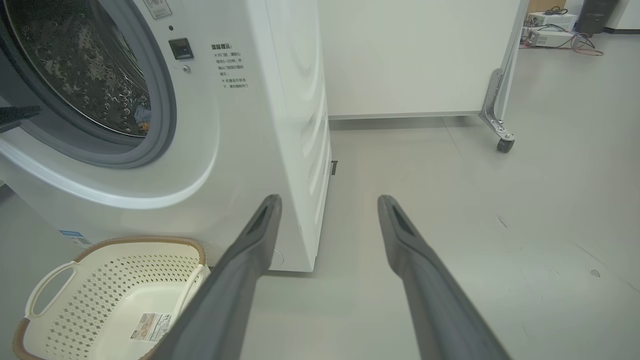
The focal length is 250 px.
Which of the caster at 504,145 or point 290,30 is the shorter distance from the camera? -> point 290,30
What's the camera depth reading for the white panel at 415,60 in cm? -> 82.9
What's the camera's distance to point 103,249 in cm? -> 49.7
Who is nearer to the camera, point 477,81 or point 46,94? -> point 46,94
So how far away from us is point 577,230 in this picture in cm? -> 55.1
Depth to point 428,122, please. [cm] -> 107.1
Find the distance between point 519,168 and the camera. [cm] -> 74.9
